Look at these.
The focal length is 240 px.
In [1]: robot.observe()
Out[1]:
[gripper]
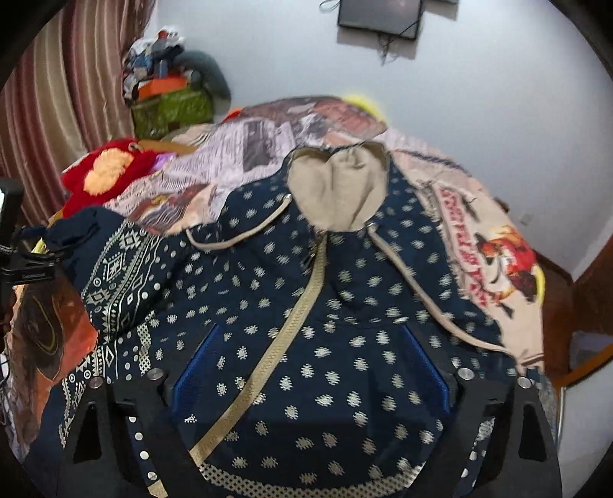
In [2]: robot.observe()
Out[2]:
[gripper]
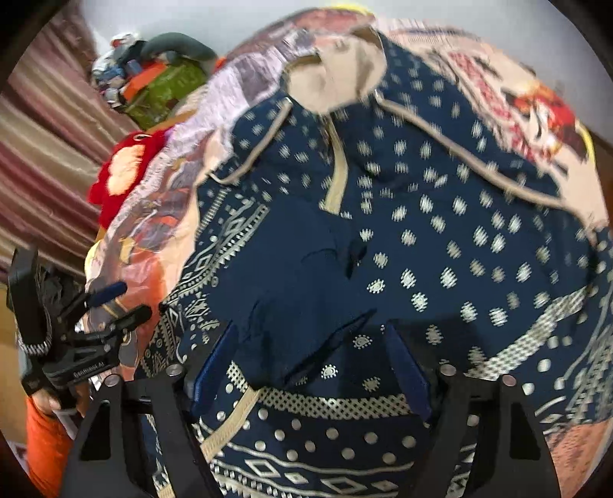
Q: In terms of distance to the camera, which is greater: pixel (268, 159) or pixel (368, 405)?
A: Pixel (268, 159)
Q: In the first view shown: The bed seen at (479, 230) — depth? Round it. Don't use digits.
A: Thirty-one centimetres
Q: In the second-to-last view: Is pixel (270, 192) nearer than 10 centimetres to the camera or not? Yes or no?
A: No
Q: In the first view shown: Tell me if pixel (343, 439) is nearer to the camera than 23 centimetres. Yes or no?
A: Yes
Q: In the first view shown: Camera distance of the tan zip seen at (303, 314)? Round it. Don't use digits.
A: Twenty-two centimetres
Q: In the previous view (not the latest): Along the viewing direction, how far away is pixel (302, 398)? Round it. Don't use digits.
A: Sixteen centimetres
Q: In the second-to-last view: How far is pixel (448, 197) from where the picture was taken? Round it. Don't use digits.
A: Thirty-four centimetres
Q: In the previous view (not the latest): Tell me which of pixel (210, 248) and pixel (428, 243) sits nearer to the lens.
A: Pixel (428, 243)
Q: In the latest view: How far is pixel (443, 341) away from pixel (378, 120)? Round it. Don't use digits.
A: Eighteen centimetres
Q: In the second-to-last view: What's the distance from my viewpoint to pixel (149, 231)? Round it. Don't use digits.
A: Twenty-nine centimetres
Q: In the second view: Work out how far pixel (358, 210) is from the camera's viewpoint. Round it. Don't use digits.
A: Nineteen centimetres
